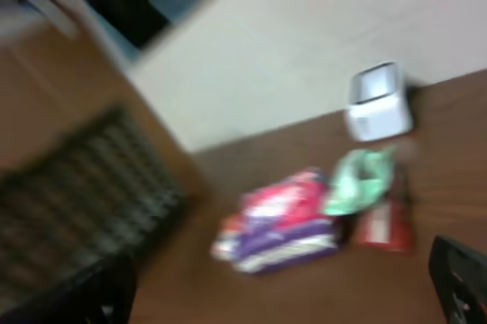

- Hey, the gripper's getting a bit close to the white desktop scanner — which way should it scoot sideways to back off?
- left
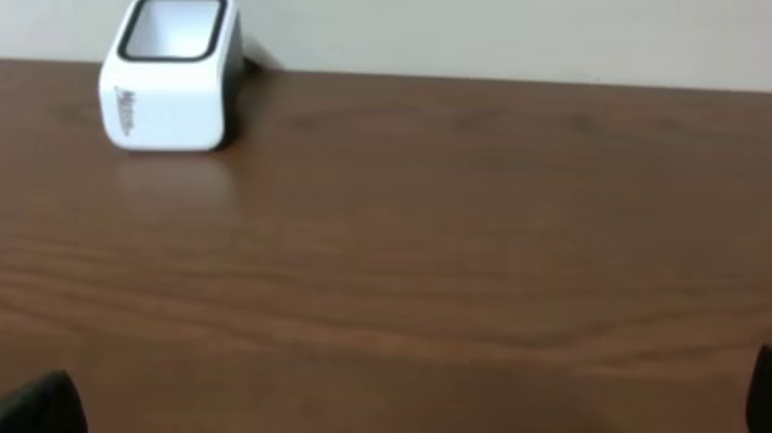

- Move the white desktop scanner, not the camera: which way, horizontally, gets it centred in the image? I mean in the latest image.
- right
